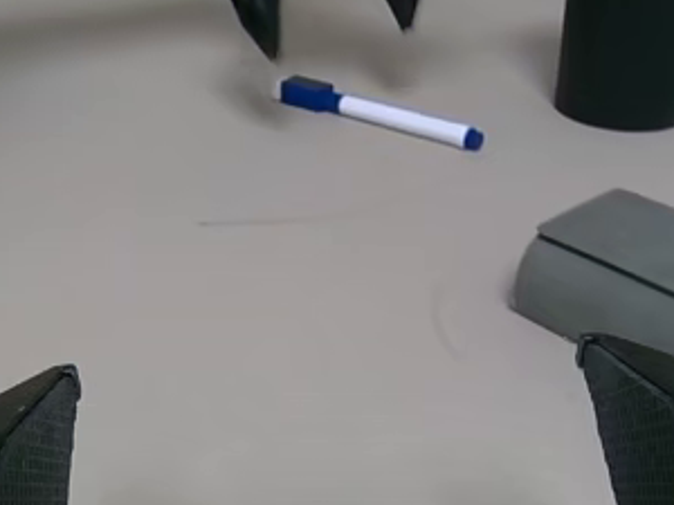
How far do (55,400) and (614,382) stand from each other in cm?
7.5

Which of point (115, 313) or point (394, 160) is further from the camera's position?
point (394, 160)

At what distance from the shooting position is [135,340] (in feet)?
0.863

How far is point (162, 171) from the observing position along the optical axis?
0.369 metres

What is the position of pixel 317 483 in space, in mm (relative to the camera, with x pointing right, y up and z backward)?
(-5, -57, -212)

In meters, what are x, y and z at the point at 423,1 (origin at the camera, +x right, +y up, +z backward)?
(0.056, 0.167, -0.614)

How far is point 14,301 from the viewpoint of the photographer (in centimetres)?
27.8

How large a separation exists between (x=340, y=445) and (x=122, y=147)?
0.701 ft

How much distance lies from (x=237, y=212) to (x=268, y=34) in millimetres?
81

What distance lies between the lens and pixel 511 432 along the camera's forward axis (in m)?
0.231

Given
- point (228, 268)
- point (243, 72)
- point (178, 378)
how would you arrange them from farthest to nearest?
1. point (243, 72)
2. point (228, 268)
3. point (178, 378)

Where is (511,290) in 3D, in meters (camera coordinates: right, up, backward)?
(0.056, -0.013, -0.294)

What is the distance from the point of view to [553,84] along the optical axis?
0.475m

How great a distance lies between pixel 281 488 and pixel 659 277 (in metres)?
0.120

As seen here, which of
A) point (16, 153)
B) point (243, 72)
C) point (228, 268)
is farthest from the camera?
point (243, 72)

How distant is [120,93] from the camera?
44.9 centimetres

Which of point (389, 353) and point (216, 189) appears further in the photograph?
point (216, 189)

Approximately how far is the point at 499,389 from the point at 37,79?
321 millimetres

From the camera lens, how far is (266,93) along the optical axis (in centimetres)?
45.5

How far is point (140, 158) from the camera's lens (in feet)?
1.246

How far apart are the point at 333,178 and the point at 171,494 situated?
0.188 m

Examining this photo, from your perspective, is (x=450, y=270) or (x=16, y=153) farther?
(x=16, y=153)

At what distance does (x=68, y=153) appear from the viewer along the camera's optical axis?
0.382 m
